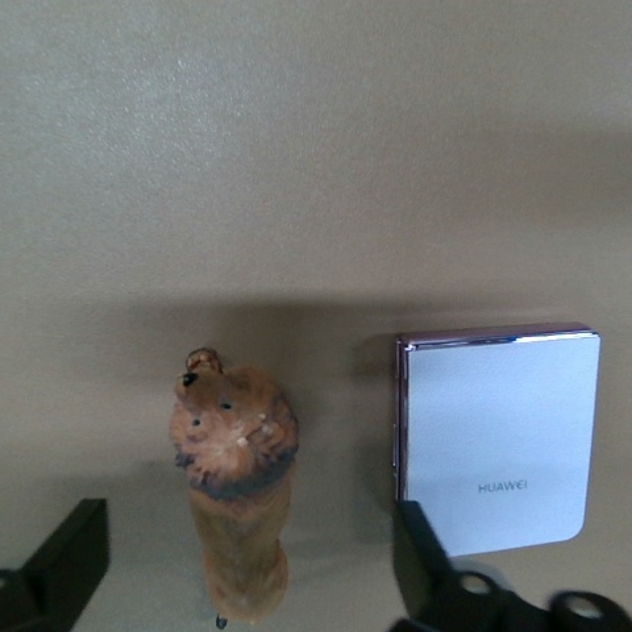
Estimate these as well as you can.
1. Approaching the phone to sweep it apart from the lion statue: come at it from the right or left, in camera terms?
Left.
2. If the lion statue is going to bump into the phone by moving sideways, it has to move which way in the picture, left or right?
Right.
